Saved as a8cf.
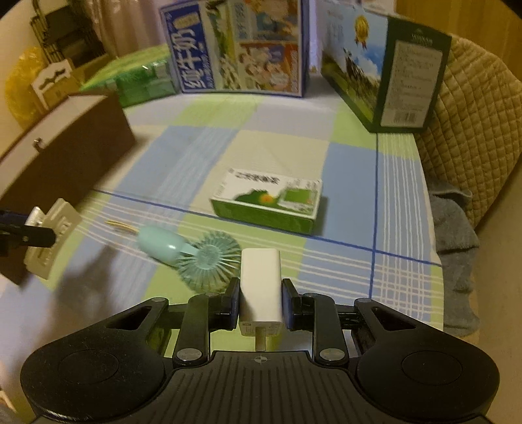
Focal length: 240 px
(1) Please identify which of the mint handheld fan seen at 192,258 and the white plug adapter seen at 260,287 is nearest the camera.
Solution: The nearer to the camera, of the mint handheld fan seen at 192,258 and the white plug adapter seen at 260,287, is the white plug adapter.
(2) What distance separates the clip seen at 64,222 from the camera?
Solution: The clip seen at 64,222 is at a depth of 19.0 cm.
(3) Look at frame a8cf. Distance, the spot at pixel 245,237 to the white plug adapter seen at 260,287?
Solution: The straight-line distance between the spot at pixel 245,237 and the white plug adapter seen at 260,287 is 14.2 cm.
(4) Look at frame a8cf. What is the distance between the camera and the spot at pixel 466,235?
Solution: The spot at pixel 466,235 appears at a camera distance of 43.3 cm.
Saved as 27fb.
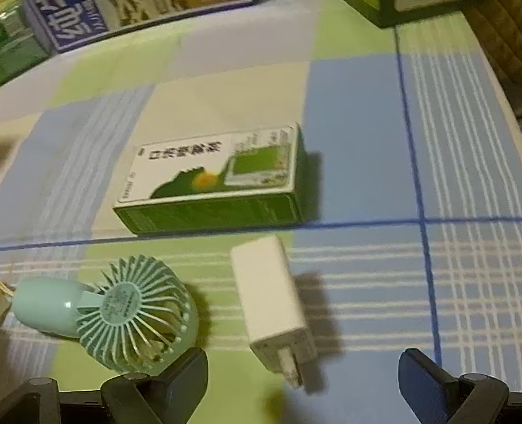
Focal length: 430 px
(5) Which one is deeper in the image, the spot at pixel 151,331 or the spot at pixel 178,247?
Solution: Between the spot at pixel 178,247 and the spot at pixel 151,331, the more distant from the lens is the spot at pixel 178,247.
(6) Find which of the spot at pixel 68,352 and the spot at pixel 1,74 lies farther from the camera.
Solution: Of the spot at pixel 68,352 and the spot at pixel 1,74, the more distant from the viewpoint is the spot at pixel 1,74.
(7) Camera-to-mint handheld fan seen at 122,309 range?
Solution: The estimated depth of the mint handheld fan seen at 122,309 from the camera is 20.5 cm.
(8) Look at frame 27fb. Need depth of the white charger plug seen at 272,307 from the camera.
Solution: The distance from the camera to the white charger plug seen at 272,307 is 18.0 cm.
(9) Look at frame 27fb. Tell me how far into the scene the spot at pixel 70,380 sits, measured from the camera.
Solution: The depth of the spot at pixel 70,380 is 22.3 cm.
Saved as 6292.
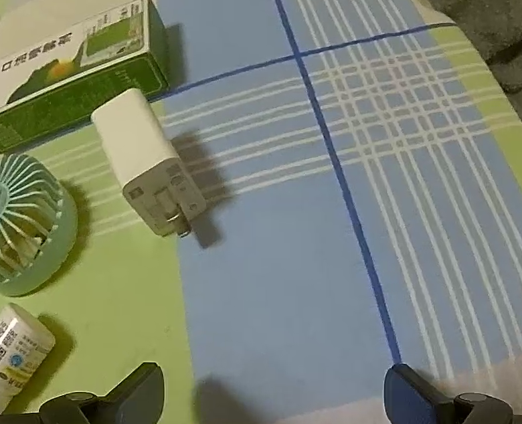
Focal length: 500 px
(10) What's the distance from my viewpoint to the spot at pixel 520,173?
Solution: The depth of the spot at pixel 520,173 is 19.7 cm.
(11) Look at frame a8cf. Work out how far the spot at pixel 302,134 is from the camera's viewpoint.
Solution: Along the camera's viewing axis, the spot at pixel 302,134 is 36.0 cm out.
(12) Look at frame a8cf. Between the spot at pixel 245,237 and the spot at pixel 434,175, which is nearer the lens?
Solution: Depth-wise, of the spot at pixel 434,175 and the spot at pixel 245,237, the nearer is the spot at pixel 245,237.
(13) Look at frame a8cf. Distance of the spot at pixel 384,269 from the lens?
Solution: The spot at pixel 384,269 is at a depth of 22.7 cm.
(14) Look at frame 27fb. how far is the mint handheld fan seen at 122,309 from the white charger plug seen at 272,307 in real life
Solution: A straight line from the white charger plug seen at 272,307 to the mint handheld fan seen at 122,309 would be 8.1 cm long.
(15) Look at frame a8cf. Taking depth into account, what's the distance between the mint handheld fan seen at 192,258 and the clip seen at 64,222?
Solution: Straight-line distance, the mint handheld fan seen at 192,258 to the clip seen at 64,222: 14.8 cm.
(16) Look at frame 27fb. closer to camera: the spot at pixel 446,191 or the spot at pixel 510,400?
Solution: Between the spot at pixel 510,400 and the spot at pixel 446,191, the nearer to the camera turns out to be the spot at pixel 510,400.
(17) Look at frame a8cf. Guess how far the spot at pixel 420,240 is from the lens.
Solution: The spot at pixel 420,240 has a depth from the camera of 24.1 cm.
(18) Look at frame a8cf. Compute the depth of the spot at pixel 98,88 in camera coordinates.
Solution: In camera coordinates, the spot at pixel 98,88 has a depth of 41.8 cm.
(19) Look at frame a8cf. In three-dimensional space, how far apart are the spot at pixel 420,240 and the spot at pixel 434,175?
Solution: The direct distance between the spot at pixel 420,240 and the spot at pixel 434,175 works out to 41.6 cm.
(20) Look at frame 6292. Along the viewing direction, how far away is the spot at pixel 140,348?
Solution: The spot at pixel 140,348 lies at roughly 19.5 cm from the camera.
